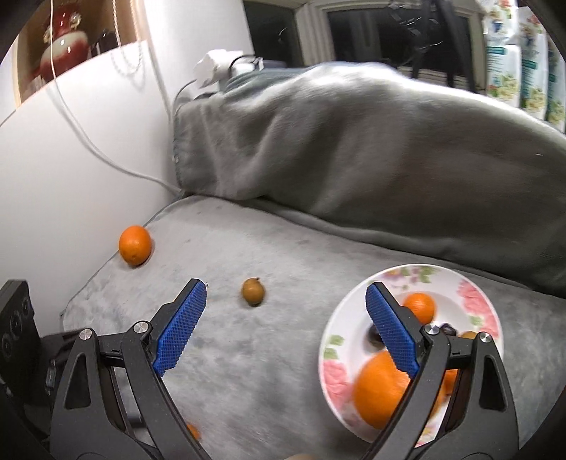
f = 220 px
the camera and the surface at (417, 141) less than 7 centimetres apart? no
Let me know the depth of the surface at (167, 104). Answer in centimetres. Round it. Maybe 37 centimetres.
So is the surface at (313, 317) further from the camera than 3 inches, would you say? yes
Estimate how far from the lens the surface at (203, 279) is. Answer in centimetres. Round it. It's about 27 centimetres away.
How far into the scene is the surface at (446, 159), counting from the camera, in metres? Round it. 0.16 metres, roughly.
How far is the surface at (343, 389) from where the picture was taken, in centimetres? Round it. It's 13 centimetres away.
